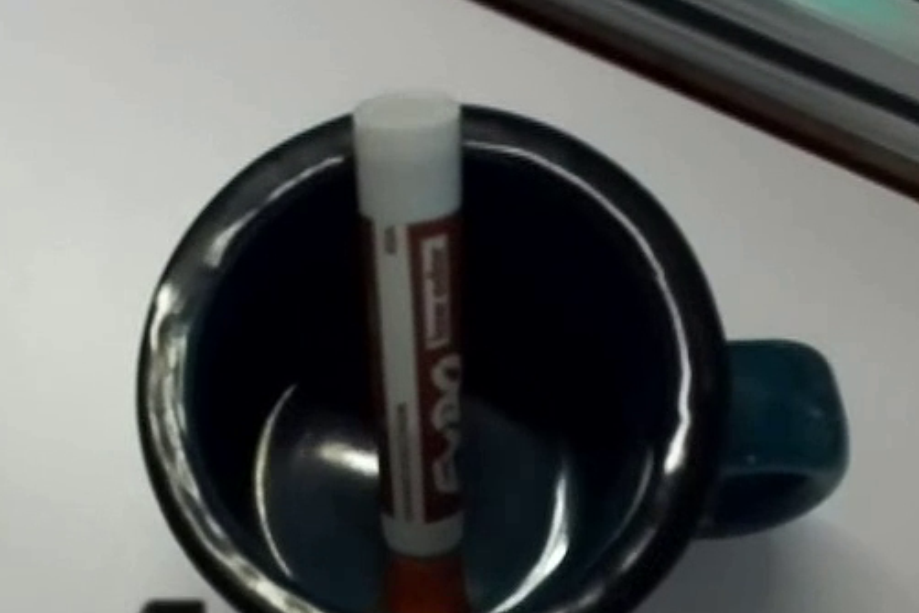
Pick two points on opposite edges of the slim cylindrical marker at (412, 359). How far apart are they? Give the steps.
Physical size ≈ 1.7 cm
Edge pixels: (373, 360), (462, 359)
Size in pixels = √((462 - 373)² + (360 - 359)²) = 89 px
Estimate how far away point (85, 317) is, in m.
0.337
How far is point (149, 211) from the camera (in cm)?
34.3
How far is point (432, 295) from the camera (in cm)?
24.2
